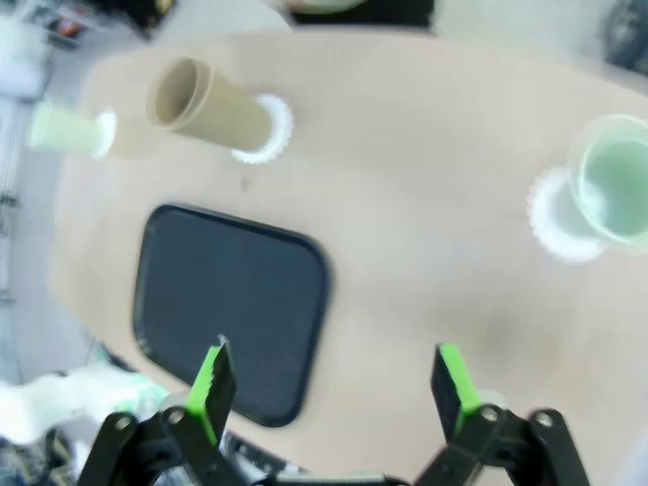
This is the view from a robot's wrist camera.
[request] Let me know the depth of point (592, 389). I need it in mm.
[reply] 305 mm.
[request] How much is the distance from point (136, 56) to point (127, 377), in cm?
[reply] 73.6 cm.
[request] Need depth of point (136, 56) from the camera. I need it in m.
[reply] 0.610 m.
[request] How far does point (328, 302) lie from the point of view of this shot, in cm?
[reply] 43.2 cm.
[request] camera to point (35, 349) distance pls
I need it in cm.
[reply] 254.4 cm.
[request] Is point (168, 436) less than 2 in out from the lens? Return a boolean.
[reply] False
